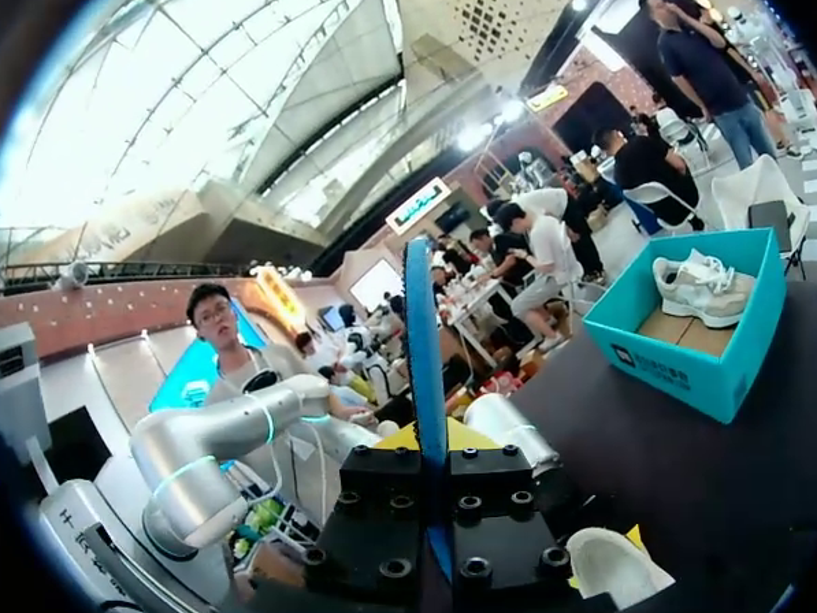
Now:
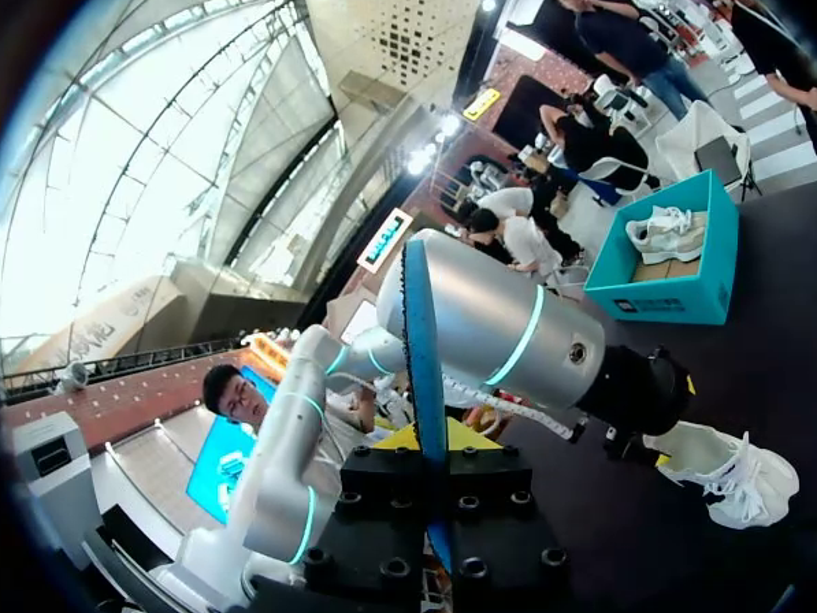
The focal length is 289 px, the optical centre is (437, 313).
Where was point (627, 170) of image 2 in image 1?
[674, 202]
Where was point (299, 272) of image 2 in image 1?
[327, 216]
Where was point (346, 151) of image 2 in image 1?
[404, 110]
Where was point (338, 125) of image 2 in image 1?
[402, 83]
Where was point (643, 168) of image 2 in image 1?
[691, 207]
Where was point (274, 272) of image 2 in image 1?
[303, 211]
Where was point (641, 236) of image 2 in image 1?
[668, 278]
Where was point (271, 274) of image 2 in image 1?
[300, 211]
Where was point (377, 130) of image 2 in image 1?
[438, 97]
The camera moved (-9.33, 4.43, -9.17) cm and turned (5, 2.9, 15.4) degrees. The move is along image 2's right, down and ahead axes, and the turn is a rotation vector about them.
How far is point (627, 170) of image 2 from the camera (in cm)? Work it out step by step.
In image 1: (674, 202)
Lens distortion: too large to triangulate
Estimated depth ≈ 151.0 cm
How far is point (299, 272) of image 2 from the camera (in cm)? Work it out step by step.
In image 1: (327, 216)
Lens distortion: too large to triangulate
Estimated depth ≈ 644.4 cm
